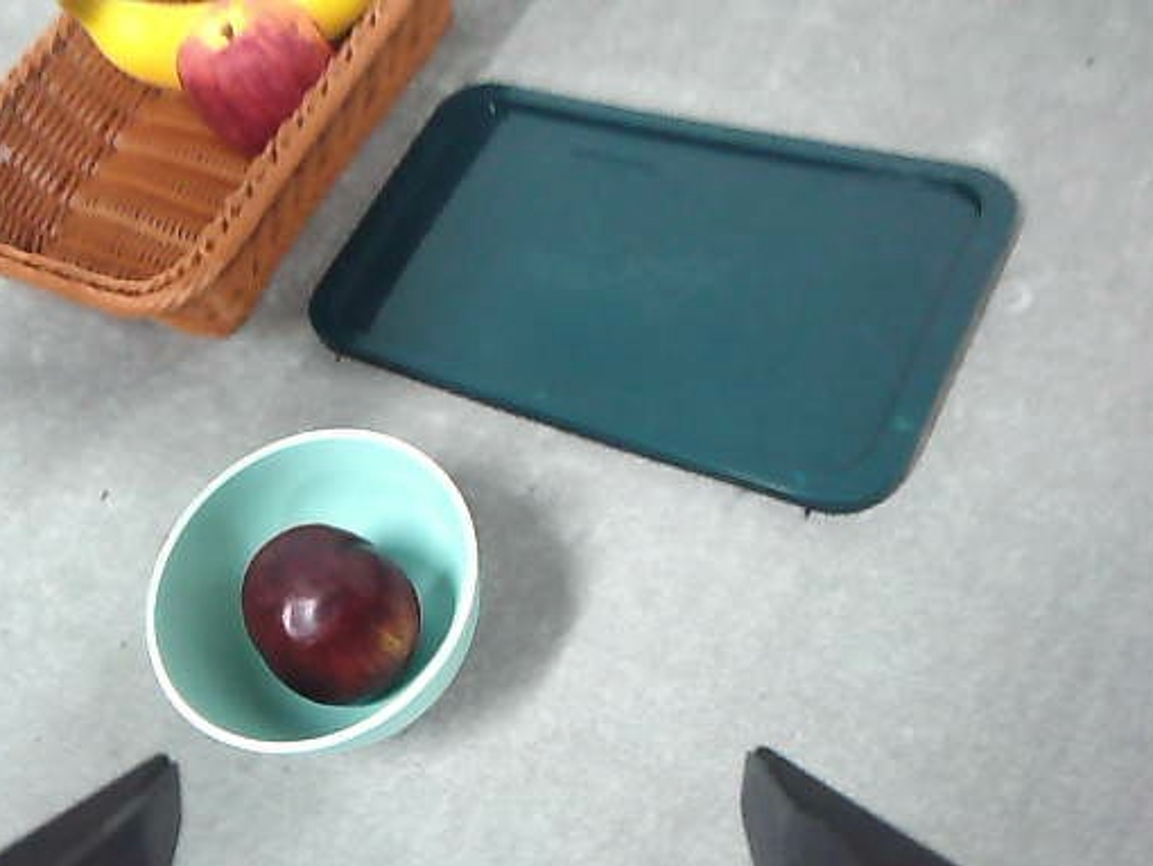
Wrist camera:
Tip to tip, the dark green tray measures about 270mm.
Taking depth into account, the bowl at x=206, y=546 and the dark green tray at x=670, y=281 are 218mm apart.
